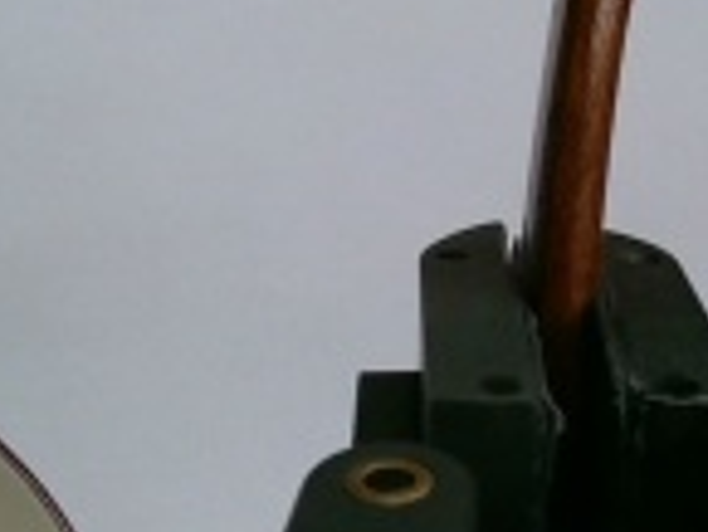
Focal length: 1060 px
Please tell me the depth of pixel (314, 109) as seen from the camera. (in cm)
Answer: 33.7 centimeters
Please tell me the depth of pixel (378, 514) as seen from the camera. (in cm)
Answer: 6.8 centimeters
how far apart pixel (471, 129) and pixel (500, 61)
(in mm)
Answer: 49 millimeters
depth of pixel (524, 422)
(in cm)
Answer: 7.8 centimeters
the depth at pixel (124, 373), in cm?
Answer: 24.9 centimeters
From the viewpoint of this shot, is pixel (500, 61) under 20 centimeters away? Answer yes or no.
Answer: no
